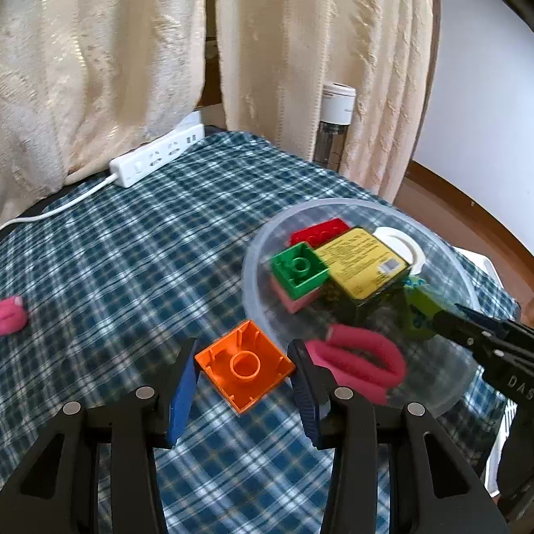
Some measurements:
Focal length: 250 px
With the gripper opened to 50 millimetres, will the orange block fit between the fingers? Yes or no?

Yes

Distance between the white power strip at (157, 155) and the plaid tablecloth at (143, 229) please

161 millimetres

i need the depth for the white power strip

351 millimetres

